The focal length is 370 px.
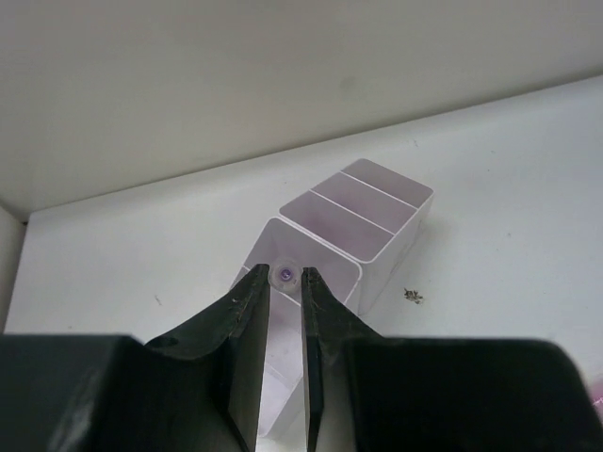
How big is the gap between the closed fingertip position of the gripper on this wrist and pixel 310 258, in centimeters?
16.3

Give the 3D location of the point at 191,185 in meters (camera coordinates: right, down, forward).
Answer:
(-0.153, -0.067, 0.530)

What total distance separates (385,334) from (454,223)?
0.535ft

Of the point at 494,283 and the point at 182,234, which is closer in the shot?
the point at 494,283

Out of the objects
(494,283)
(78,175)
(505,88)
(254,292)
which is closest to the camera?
(254,292)

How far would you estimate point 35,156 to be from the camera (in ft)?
1.528

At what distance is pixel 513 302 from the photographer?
38.4cm

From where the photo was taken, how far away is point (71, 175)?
502 mm

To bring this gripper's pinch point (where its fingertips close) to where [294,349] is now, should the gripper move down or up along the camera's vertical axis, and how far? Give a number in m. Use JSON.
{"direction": "down", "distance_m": 0.106}

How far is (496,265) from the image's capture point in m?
0.408

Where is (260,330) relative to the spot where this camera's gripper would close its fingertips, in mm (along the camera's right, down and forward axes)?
(-6, 15, -32)

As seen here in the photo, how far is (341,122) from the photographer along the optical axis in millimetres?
528

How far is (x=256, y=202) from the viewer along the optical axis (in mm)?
497

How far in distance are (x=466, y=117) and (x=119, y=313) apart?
1.761 ft

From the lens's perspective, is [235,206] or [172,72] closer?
[172,72]

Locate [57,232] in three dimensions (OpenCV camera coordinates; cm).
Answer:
(-34.2, 0.1, 51.8)

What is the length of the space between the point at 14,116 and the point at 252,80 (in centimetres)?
27.5

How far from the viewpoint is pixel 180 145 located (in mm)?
501

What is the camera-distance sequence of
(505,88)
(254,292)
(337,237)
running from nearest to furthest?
(254,292) → (337,237) → (505,88)

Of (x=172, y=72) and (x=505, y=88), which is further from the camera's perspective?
(x=505, y=88)

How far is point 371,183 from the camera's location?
0.401 meters

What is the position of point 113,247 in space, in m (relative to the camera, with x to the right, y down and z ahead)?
(-0.247, 0.021, 0.491)

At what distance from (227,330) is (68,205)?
566mm

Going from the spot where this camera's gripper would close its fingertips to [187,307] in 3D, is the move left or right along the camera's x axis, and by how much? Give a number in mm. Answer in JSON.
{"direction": "left", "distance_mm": 124}

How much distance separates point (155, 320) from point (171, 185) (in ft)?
0.664

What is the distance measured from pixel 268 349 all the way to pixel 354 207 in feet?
0.565

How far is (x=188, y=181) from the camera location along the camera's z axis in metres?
0.534
